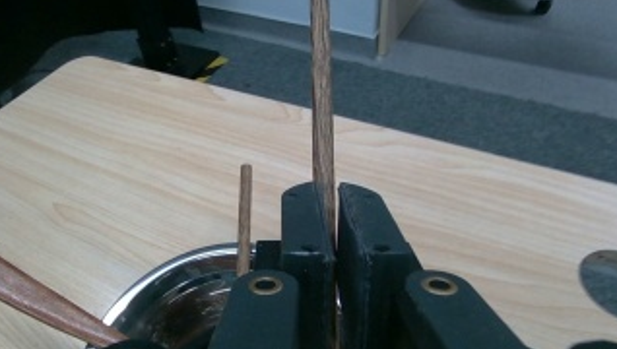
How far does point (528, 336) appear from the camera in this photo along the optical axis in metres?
0.237

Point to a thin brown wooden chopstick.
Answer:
[323, 84]

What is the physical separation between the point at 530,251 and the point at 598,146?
42.26 inches

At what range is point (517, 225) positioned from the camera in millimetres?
289

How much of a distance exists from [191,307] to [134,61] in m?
1.501

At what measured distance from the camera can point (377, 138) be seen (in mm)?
356

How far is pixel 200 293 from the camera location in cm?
22.8

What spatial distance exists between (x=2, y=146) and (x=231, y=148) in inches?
8.61

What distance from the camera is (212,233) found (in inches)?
11.72

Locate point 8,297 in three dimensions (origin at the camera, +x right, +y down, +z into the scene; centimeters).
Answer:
(-13.9, 5.7, 18.7)

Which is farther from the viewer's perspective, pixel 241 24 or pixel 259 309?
pixel 241 24

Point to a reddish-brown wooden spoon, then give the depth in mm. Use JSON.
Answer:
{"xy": [28, 295], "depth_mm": 189}

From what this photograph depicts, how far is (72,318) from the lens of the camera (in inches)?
7.52

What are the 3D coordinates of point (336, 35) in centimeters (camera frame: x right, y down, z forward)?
(9.8, -49.5, 153.2)

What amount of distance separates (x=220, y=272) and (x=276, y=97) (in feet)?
3.912

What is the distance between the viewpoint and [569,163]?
1104mm

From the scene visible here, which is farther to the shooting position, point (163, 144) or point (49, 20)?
point (49, 20)

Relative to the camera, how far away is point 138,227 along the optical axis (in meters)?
0.305

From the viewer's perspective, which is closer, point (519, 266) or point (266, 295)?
point (266, 295)
